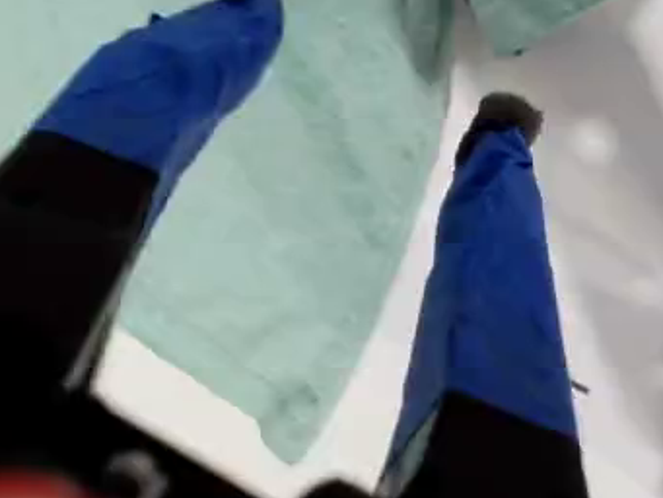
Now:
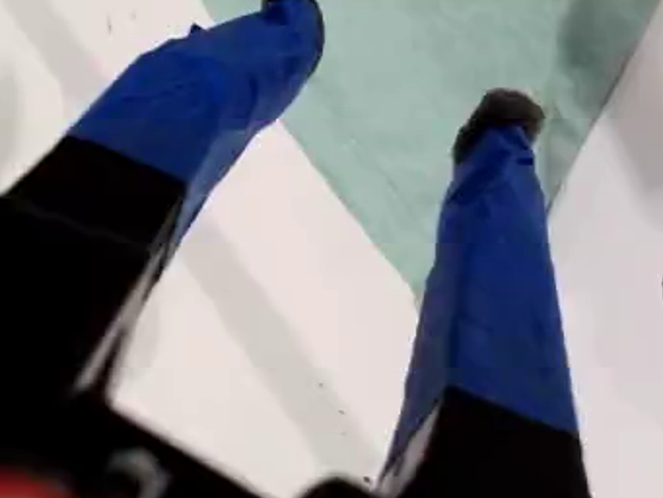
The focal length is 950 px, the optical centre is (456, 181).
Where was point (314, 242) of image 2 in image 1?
[134, 387]
